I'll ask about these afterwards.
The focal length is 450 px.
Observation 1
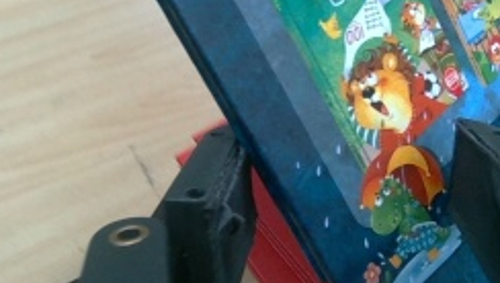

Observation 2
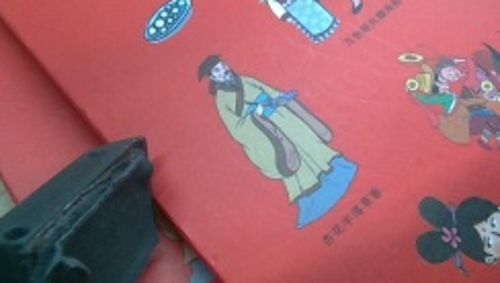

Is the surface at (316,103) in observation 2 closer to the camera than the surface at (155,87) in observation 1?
Yes
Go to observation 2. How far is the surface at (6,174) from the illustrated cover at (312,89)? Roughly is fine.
7 cm
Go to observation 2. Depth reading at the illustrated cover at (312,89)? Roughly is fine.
10 cm
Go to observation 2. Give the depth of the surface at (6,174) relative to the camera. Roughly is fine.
10 cm
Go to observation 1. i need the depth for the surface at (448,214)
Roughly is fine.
10 cm
